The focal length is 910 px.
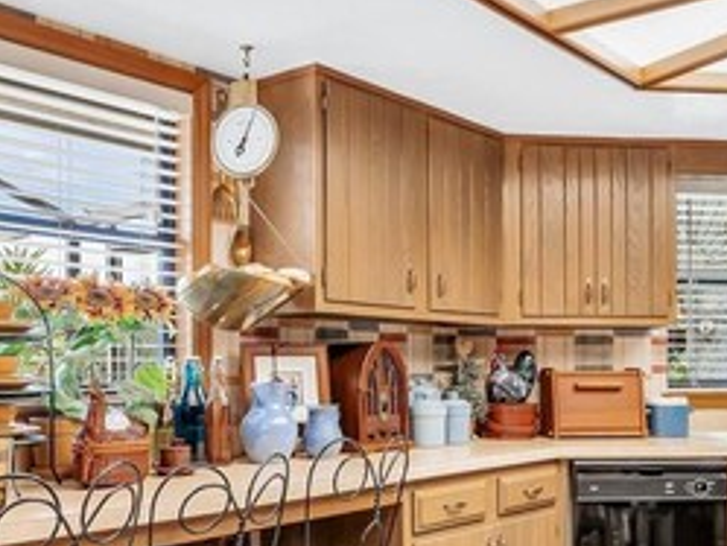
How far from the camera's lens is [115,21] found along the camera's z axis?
2.94 m

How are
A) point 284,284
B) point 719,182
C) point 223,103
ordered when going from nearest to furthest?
1. point 284,284
2. point 223,103
3. point 719,182

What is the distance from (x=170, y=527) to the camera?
222cm

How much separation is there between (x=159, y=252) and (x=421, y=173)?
1087 mm

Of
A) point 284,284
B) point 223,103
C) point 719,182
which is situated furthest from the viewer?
point 719,182

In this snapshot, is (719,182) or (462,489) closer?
(462,489)

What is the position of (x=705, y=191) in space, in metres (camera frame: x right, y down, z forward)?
(1.67, -0.38, 4.45)

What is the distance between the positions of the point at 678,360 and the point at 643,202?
0.84m

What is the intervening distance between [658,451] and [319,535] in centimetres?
141

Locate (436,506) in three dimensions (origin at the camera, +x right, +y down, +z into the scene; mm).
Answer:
(241, 768, 2905)

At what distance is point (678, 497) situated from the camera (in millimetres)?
3433

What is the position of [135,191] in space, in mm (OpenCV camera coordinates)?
(-753, -256, 3167)

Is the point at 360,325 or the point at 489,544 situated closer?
the point at 489,544

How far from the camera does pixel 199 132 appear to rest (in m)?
3.31

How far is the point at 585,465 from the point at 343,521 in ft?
3.55

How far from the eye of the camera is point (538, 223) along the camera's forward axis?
407cm

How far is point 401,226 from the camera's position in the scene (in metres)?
3.54

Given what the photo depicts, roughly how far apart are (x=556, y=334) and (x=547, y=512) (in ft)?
3.69

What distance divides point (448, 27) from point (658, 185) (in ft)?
5.47

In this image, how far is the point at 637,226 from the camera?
13.4 feet

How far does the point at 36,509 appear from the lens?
2034mm

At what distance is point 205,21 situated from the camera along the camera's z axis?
2.92m

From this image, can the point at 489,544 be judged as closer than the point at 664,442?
Yes
